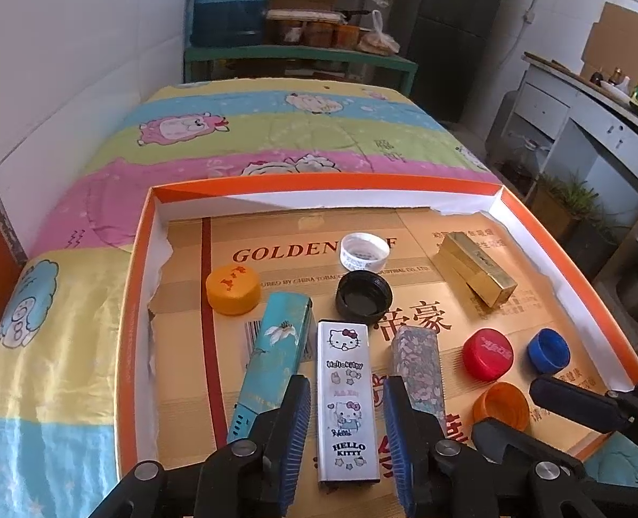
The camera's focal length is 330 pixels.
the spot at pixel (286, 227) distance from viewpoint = 23 cm
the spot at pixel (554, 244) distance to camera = 22 cm
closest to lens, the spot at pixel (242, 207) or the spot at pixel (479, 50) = the spot at pixel (242, 207)
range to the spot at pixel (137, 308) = 14 cm
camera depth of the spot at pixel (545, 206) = 114 cm
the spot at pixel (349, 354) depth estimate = 15 cm
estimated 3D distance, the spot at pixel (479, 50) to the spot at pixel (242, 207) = 240 cm
